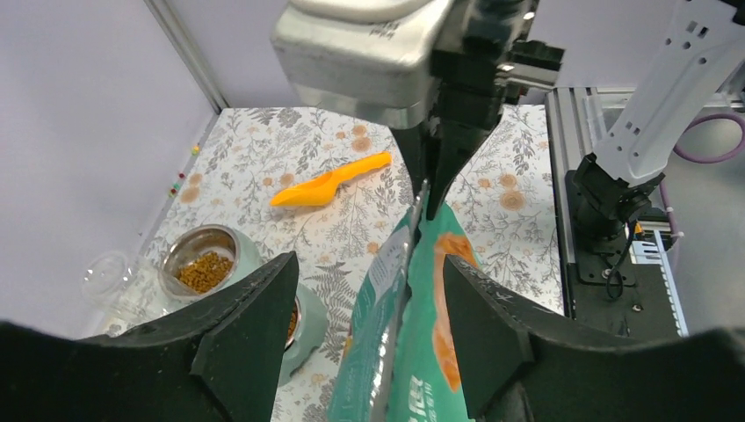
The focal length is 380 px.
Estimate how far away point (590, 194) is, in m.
0.481
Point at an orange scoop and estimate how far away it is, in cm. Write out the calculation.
Pixel: (311, 193)
Edge pixels: (284, 205), (390, 162)
Span in pixels = sqrt((390 - 284)**2 + (205 - 162)**2) = 114 px
Real span ~ 20.7 cm
Depth = focal length * real span / span in pixels = 380 * 20.7 / 114 = 69.0 cm
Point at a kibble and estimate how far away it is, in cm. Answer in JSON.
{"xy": [203, 274], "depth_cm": 61.0}
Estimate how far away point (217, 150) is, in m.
0.809
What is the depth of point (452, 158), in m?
0.188
